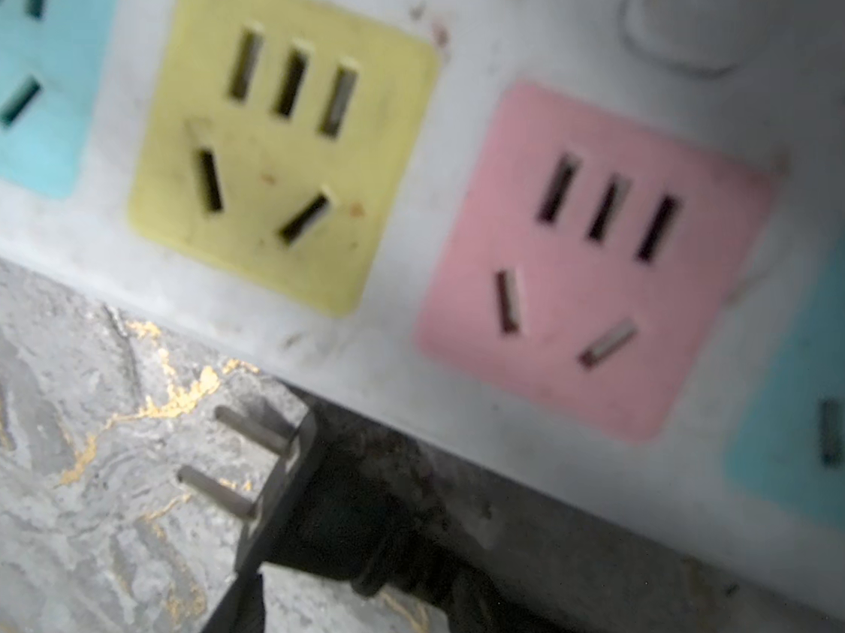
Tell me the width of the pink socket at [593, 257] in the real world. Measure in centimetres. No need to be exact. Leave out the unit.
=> 3
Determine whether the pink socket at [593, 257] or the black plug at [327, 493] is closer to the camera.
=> pink socket
